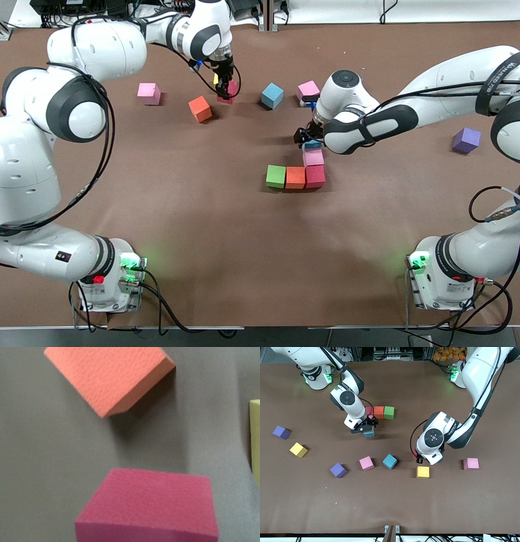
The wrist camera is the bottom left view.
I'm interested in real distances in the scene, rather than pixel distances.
Q: Measure how far point (x=188, y=485) and point (x=11, y=362) are from each other. Round it.
A: Around 0.21 metres.
Q: Camera distance of point (x=11, y=362)? Round it.
A: Around 0.27 metres.
Q: Has point (x=206, y=470) got more than 0.1 metres of space between it and the camera? Reply YES or NO.
A: YES.
